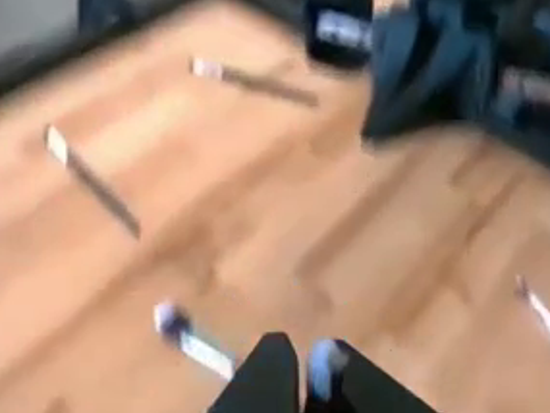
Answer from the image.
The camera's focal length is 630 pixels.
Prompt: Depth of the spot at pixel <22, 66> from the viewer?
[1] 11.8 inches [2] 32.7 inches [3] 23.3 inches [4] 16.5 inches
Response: 3

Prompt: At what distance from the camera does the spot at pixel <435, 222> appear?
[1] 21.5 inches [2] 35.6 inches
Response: 1

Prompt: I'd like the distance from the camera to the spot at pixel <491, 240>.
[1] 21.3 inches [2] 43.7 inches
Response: 1

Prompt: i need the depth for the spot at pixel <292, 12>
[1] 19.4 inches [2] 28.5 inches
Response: 2

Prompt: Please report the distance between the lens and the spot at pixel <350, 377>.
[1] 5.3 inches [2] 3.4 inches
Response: 2

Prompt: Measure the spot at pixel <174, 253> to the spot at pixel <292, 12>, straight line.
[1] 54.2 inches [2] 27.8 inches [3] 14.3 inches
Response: 3

